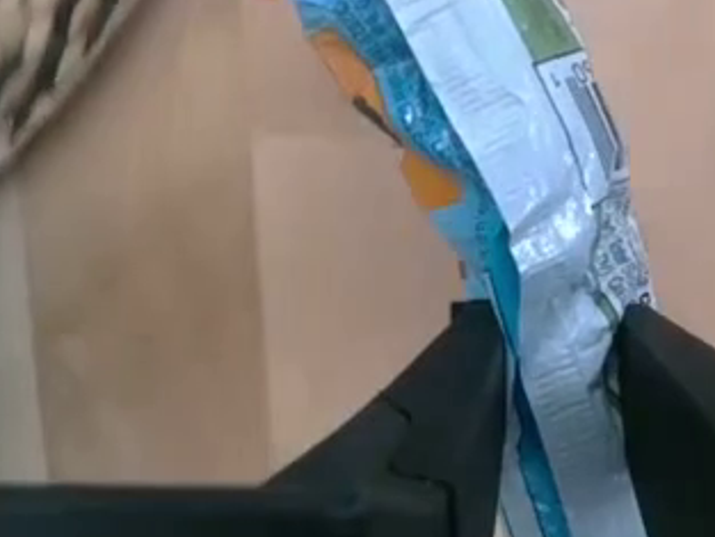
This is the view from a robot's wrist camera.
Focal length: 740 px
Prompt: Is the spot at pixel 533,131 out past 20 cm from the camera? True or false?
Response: False

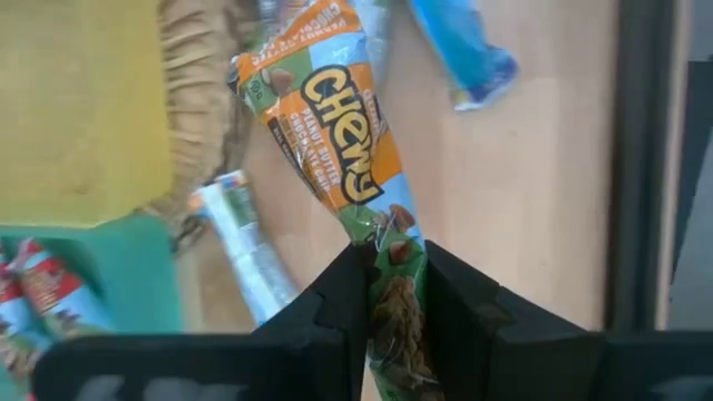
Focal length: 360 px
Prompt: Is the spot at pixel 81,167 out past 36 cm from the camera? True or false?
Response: False

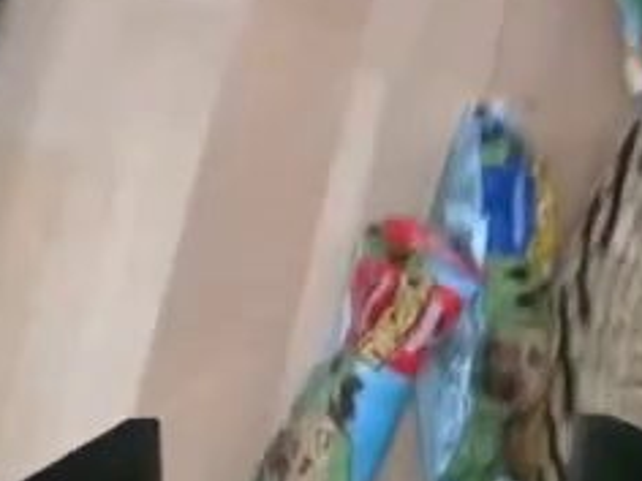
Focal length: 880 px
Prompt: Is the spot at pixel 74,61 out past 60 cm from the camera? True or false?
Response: False

